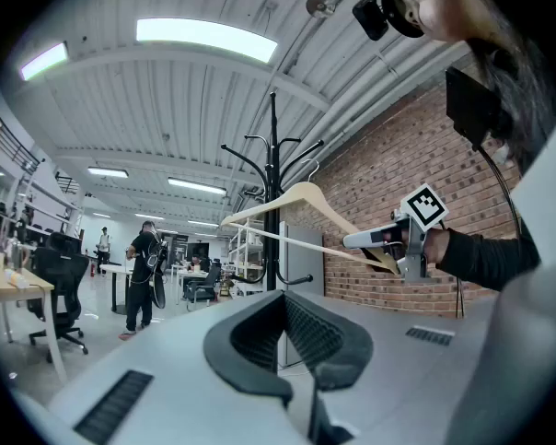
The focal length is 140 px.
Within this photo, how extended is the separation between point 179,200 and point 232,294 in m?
3.137

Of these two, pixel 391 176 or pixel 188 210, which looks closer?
pixel 391 176

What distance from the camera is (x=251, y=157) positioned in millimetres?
2431

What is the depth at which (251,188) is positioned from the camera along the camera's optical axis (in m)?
3.518

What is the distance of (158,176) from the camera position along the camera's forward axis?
2.576 m

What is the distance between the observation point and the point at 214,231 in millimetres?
4895

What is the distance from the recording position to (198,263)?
317.5 centimetres

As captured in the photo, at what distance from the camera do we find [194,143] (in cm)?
196.6

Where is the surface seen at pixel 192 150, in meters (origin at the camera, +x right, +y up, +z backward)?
(-1.513, 1.279, -2.115)

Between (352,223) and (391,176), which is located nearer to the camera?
(391,176)

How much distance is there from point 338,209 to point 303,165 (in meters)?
0.907

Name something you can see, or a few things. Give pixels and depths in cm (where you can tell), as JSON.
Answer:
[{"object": "hanger", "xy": [303, 190]}, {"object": "rack", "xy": [273, 176], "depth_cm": 50.3}]

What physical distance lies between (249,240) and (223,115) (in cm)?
212.1

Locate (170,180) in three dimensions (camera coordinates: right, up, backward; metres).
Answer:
(-2.068, 0.825, -2.267)

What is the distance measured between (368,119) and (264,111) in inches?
50.06

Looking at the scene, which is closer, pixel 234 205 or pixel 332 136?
pixel 332 136

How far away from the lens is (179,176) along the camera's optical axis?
2.750m

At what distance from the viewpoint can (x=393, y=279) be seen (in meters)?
0.849
